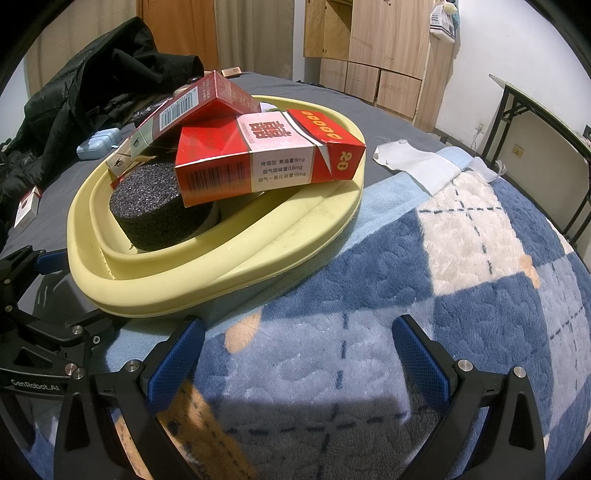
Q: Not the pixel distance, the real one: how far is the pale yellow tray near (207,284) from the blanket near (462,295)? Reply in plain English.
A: That's roughly 13.7 cm.
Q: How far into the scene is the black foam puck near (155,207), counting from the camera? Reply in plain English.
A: Its depth is about 9.8 cm.
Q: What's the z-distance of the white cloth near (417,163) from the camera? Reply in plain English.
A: 20.2 cm, roughly.
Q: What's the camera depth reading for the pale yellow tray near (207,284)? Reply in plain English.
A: That's 8.7 cm.
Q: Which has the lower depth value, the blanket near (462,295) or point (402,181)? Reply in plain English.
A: That's the blanket near (462,295).
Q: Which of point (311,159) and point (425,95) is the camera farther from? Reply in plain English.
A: That's point (425,95).
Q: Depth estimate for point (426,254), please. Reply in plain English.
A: Around 13.5 cm.
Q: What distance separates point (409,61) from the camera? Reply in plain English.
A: Around 115.5 cm.
